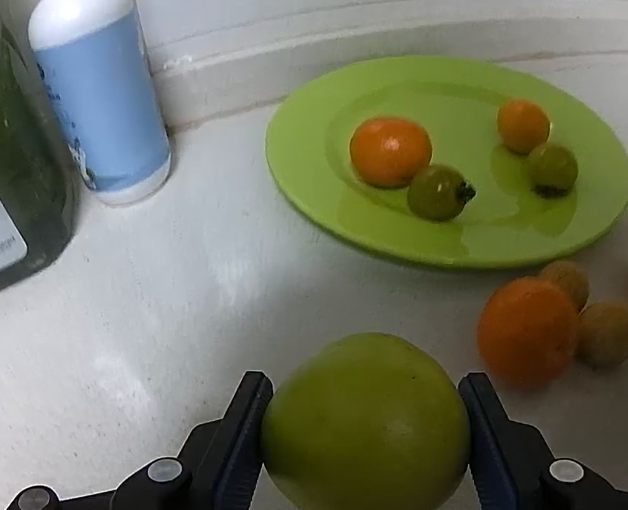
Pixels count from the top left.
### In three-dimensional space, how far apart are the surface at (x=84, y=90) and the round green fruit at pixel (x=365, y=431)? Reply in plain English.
I get 0.21 m.

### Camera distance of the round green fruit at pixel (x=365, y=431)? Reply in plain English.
I'd estimate 0.09 m.

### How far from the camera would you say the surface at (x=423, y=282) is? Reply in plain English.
It's 0.21 m away.

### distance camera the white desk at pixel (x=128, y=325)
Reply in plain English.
It's roughly 0.21 m from the lens.

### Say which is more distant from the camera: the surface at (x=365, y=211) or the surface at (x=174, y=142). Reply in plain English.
That would be the surface at (x=174, y=142).

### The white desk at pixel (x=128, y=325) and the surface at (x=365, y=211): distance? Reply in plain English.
~0.13 m

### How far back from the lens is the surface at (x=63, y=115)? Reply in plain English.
Its depth is about 0.22 m.

